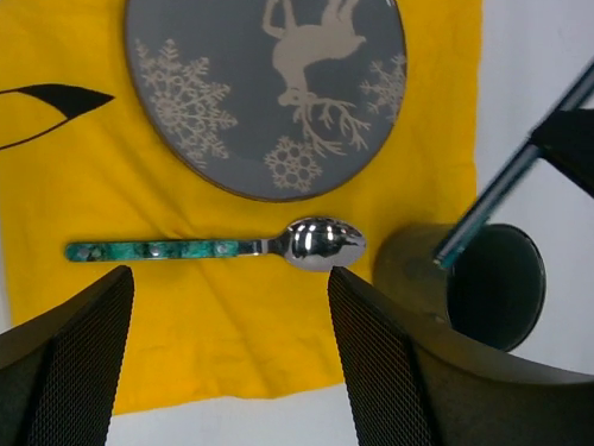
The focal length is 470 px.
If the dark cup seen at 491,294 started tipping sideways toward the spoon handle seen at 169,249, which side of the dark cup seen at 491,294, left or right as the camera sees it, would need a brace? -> left
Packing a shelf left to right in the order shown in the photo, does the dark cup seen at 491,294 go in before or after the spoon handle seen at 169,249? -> after
